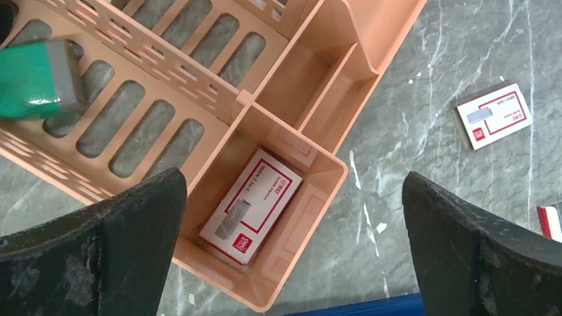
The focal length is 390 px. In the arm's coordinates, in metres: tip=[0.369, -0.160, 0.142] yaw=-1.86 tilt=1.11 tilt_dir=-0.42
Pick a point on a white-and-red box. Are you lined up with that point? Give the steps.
White-and-red box: pixel (238, 224)
Going straight down, the gripper lands at: (254, 192)
Error right in the image ≈ -0.008 m
Error up in the image ≈ -0.021 m
Image right, in the arm's axes = (cos(yaw), sin(yaw)) = (cos(-1.86), sin(-1.86)) = (-0.285, -0.958)
Image up, in the arm's axes = (-sin(yaw), cos(yaw)) = (0.958, -0.285)
Move = error right × image right + error up × image up = -0.008 × (-0.285, -0.958) + (-0.021) × (0.958, -0.285) = (-0.018, 0.014) m
Target = tip + move = (0.369, -0.160) + (-0.018, 0.014) = (0.351, -0.146) m
Distance to move = √((-0.018)² + 0.014²) = 0.023 m
Lined up (within 0.02 m)? 0.023 ≥ 0.02, so no
